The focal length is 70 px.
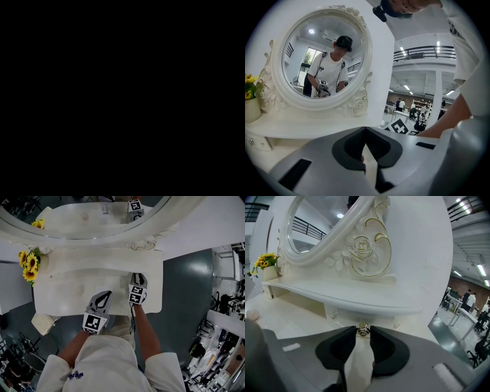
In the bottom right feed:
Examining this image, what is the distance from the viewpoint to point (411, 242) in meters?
0.163

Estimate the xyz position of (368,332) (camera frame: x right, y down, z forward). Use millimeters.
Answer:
(3, 66, 104)

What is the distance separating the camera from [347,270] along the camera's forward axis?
7.52 inches

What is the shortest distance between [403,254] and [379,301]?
0.194 metres

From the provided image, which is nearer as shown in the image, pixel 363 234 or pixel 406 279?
pixel 363 234

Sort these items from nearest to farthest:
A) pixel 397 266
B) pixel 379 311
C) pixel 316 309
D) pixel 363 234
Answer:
pixel 379 311
pixel 363 234
pixel 316 309
pixel 397 266

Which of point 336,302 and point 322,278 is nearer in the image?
point 336,302

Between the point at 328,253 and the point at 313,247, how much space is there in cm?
6.5

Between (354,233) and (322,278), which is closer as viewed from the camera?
(354,233)

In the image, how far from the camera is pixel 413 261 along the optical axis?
18.7 cm

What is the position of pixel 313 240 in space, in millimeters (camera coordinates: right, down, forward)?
(-238, -240, 188)

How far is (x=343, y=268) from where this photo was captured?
0.189 meters

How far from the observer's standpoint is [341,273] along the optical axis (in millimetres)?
196

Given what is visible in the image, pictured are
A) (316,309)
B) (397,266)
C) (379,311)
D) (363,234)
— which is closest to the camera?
(379,311)

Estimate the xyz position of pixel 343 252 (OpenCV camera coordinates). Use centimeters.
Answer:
(-7.1, -12.5, 17.0)

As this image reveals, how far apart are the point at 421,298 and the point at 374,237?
0.285 m

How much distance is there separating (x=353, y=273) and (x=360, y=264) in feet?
0.113

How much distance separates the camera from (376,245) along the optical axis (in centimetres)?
15.7

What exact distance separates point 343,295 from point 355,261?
0.409ft

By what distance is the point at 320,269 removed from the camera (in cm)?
19.4

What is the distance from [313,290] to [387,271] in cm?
18.4

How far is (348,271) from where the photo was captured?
7.52 inches

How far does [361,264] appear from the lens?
179 millimetres
